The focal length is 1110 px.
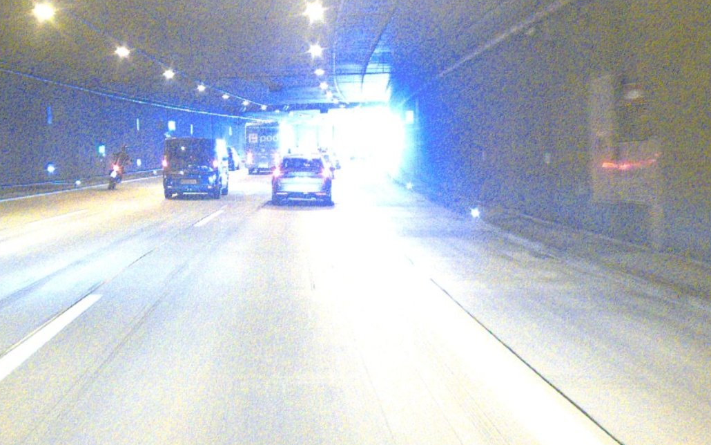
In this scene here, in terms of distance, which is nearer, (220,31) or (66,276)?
(66,276)

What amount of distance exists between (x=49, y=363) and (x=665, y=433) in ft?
14.2

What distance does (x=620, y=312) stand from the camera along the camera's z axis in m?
11.3

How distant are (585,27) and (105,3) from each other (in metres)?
12.4

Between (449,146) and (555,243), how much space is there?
2167cm

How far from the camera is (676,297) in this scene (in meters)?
12.6

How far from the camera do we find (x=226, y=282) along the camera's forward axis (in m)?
13.4

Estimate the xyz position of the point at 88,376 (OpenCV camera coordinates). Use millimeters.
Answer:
(-1857, 1019, 7718)

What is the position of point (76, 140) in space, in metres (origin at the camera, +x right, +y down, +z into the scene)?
(-12.99, -3.63, 51.32)

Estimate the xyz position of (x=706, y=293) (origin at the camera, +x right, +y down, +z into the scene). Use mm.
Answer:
(3702, 705, 12047)

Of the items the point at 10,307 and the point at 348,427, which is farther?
the point at 10,307

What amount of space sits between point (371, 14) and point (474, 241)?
12.6 m

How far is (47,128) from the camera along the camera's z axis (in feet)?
151

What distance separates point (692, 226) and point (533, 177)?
9874 mm

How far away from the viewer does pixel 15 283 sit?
1303 centimetres

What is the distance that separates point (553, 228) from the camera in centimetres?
2152

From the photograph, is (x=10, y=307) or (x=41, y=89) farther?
(x=41, y=89)

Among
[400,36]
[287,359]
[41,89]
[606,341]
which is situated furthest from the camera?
[41,89]

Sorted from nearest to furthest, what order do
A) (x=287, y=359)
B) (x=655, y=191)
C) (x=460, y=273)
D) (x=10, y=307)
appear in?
(x=287, y=359) → (x=10, y=307) → (x=460, y=273) → (x=655, y=191)

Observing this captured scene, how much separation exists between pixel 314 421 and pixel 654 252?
10764mm

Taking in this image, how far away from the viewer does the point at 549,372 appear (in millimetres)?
8141

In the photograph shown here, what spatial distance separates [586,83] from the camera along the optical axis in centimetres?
2000

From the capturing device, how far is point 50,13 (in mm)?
26487
